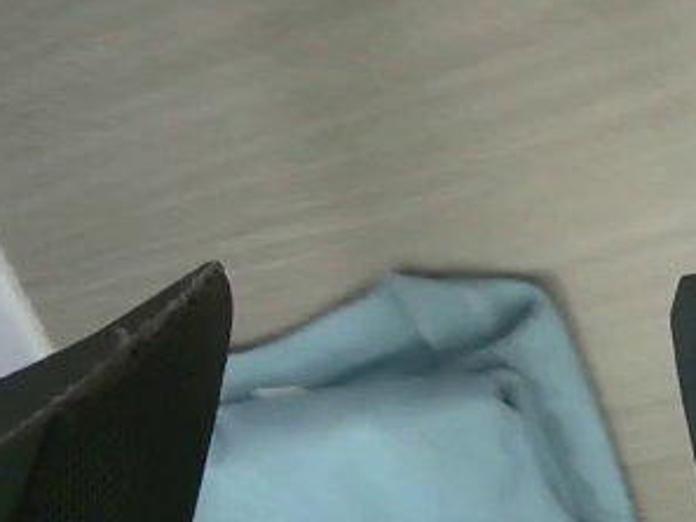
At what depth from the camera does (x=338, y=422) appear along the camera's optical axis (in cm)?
36.5

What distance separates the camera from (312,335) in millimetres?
388

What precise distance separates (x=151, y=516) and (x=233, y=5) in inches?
10.23

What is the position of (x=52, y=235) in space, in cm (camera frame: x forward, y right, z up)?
(42.2, -12.7, 1.2)

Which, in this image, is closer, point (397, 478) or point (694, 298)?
point (694, 298)

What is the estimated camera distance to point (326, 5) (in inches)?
13.13

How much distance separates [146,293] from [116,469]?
31.5 cm

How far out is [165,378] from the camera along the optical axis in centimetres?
12.4

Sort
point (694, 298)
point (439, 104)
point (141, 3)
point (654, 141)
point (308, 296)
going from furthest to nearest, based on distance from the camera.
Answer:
point (308, 296) > point (141, 3) > point (439, 104) > point (654, 141) > point (694, 298)

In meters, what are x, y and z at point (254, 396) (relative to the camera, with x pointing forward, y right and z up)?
(0.411, -0.039, -0.057)

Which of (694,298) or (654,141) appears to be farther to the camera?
(654,141)

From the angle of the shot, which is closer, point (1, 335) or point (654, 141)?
point (654, 141)

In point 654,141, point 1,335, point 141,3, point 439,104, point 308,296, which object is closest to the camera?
point 654,141

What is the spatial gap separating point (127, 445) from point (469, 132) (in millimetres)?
243

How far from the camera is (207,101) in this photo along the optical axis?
36.8cm

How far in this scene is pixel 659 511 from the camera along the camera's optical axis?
14.62 inches

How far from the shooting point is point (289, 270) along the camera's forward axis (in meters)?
0.386

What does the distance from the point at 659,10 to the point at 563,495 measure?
18.8 centimetres

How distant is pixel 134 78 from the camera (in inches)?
14.75

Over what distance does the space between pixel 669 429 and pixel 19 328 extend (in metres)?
0.294

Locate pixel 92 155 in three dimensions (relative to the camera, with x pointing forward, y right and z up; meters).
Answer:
(0.397, -0.105, 0.044)

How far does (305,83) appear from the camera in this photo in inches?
13.76

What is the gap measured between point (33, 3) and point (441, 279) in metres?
0.196
